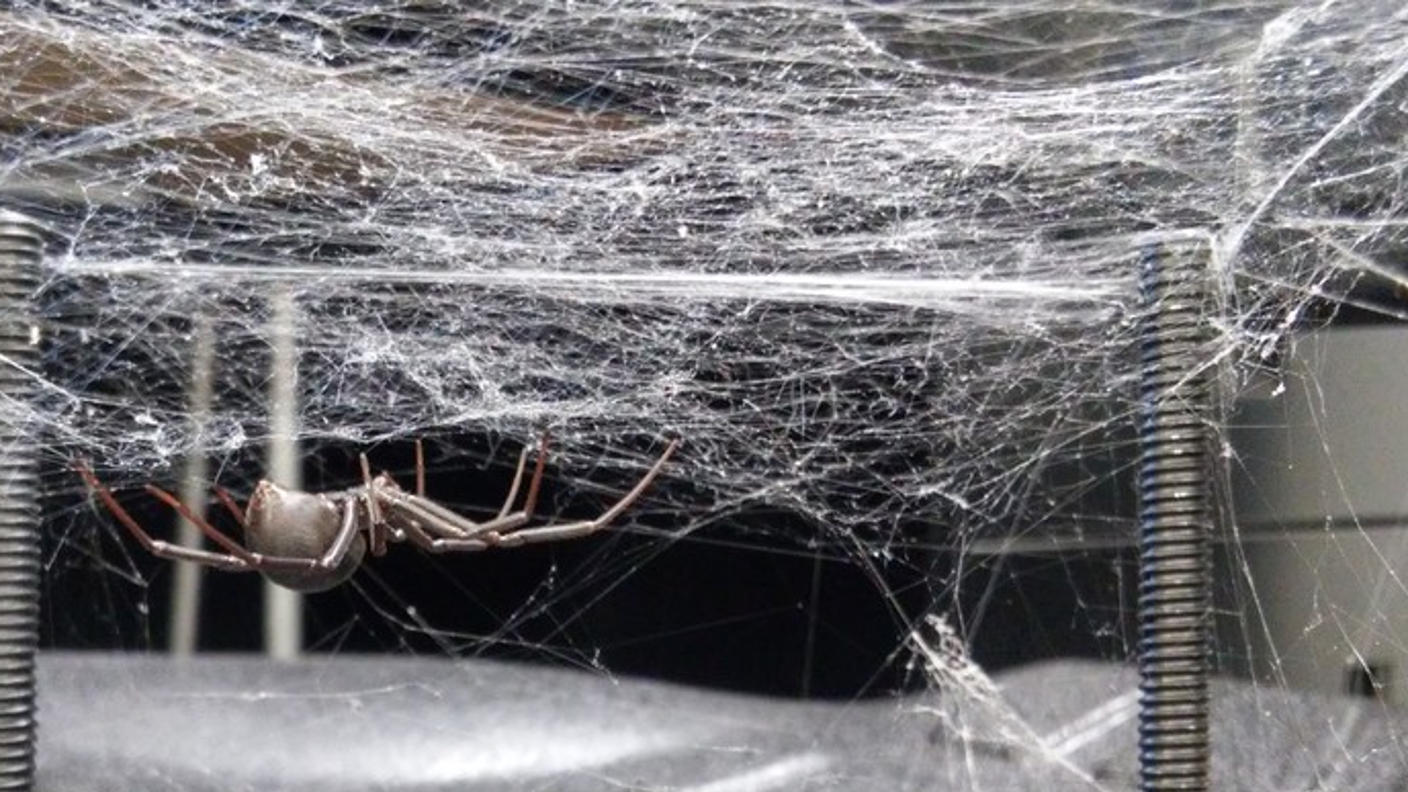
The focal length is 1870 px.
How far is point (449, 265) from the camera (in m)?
0.177
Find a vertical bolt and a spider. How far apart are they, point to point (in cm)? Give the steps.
Vertical bolt: at (3, 684), depth ≈ 16.1 cm
Spider: at (359, 522), depth ≈ 16.4 cm
Gap in the image plane ≈ 3.3 cm
Depth gap = 16.4 − 16.1 = 0.3 cm
Total distance = √(gap in the image plane² + depth gap²) = √(3.3² + 0.3²) = 3.3 cm
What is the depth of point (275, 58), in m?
0.186
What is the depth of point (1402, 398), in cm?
17.4
